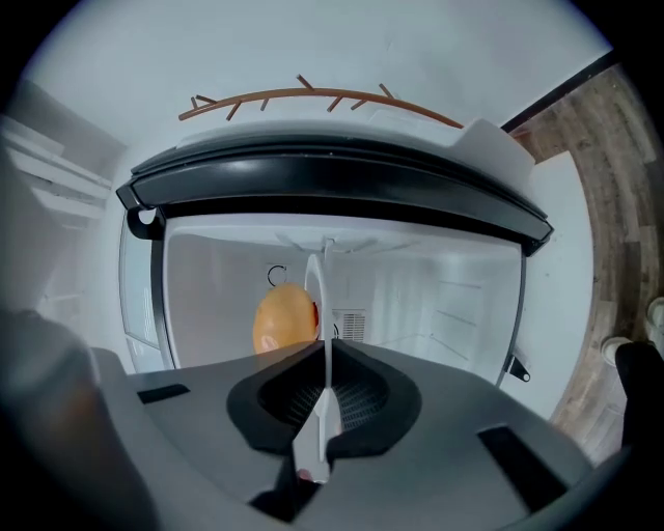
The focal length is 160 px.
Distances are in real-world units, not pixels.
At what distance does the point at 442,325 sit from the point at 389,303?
0.123m

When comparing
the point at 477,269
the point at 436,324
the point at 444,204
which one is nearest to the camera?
the point at 444,204

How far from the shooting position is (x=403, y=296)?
330 mm

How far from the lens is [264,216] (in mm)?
110

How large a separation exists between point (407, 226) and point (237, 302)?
331 millimetres

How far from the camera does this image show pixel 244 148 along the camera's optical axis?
0.077m

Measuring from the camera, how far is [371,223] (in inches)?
4.50

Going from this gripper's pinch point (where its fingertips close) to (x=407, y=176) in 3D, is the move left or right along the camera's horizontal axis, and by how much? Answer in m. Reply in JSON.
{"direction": "right", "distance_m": 0.057}

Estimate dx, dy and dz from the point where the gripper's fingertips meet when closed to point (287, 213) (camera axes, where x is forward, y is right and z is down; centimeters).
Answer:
(0.5, -2.5, -9.0)

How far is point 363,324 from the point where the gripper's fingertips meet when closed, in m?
0.244

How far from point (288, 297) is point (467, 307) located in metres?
0.285

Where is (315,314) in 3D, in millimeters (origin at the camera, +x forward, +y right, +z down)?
(135, -14, 46)

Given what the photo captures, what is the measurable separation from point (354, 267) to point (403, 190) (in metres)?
0.235

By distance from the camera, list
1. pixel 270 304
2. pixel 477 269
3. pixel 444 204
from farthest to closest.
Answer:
pixel 477 269 > pixel 270 304 > pixel 444 204

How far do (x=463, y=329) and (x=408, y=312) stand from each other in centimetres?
12.8

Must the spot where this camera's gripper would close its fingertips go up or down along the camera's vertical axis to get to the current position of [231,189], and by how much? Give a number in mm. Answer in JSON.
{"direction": "up", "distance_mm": 96}

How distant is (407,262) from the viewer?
0.329m

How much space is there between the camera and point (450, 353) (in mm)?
230

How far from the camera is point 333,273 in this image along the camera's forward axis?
0.319 meters

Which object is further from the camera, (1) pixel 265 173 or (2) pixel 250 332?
(2) pixel 250 332

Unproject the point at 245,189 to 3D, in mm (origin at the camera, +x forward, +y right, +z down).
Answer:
(79, -49, -42)

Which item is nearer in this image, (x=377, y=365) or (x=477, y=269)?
(x=377, y=365)

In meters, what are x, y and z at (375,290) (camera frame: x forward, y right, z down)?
(0.325, 0.093, 0.060)

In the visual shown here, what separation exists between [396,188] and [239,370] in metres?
0.140

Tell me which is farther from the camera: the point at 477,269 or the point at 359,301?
the point at 359,301

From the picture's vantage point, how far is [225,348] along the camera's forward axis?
27.8cm

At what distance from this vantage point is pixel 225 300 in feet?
0.946
